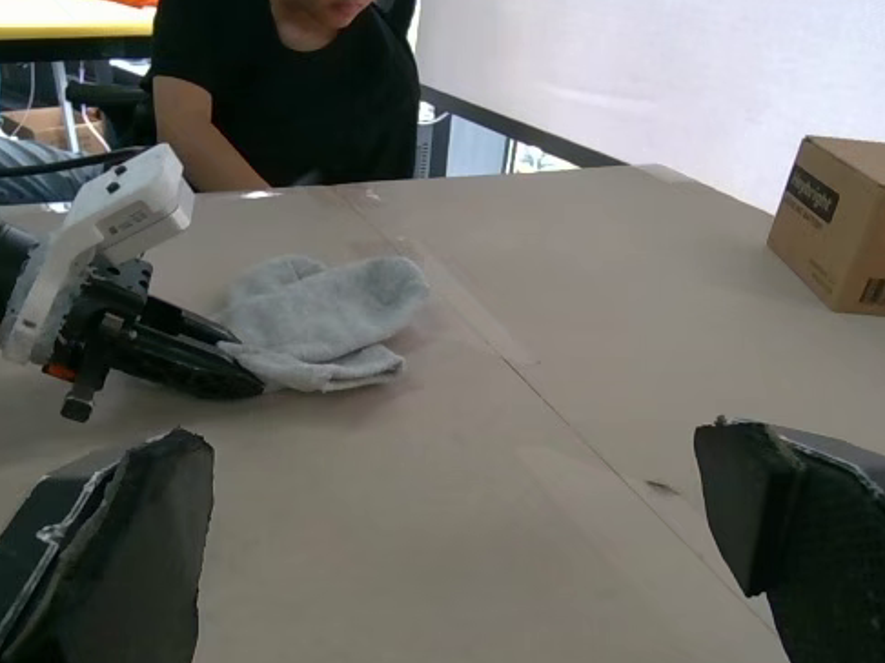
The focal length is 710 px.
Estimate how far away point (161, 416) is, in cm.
34.4
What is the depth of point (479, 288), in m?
0.488
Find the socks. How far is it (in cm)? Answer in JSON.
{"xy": [321, 316], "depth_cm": 42.5}
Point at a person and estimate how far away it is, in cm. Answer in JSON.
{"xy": [292, 59], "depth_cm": 85.0}
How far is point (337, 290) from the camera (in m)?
0.447
